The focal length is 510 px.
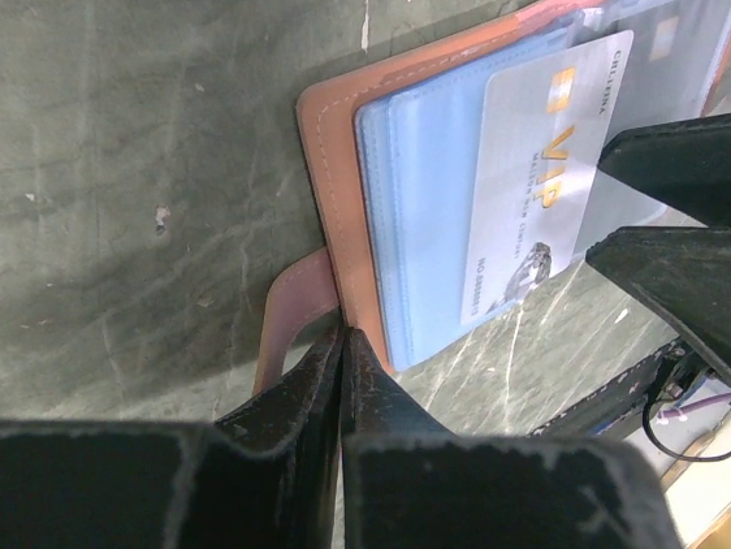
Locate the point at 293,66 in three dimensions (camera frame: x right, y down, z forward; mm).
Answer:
(-14, -41, 102)

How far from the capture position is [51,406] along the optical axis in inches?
4.51

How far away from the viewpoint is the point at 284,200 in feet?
0.389

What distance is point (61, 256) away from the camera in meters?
0.097

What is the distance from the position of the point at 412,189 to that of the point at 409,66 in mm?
29

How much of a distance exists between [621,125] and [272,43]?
4.64 inches

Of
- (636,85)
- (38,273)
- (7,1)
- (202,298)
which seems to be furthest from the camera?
(636,85)

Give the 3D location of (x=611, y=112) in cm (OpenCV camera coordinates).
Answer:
(7.5, -4.9, 15.4)

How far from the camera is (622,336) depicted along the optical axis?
0.303m

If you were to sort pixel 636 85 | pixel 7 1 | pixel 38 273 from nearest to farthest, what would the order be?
1. pixel 7 1
2. pixel 38 273
3. pixel 636 85

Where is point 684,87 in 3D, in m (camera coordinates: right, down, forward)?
(0.106, -0.062, 0.168)

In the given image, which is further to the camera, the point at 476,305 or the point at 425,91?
the point at 476,305

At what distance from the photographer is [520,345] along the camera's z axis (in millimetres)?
232

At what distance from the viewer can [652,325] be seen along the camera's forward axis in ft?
1.061

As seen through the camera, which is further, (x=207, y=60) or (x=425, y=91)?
(x=425, y=91)

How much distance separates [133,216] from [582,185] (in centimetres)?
13.6

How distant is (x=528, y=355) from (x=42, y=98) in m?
0.218

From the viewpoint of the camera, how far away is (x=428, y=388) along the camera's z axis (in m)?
0.207

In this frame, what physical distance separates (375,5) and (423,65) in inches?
0.64

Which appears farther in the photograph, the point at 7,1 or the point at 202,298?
the point at 202,298

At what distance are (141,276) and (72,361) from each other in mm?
25

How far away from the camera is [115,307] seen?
0.360 feet

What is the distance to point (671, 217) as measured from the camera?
0.765ft
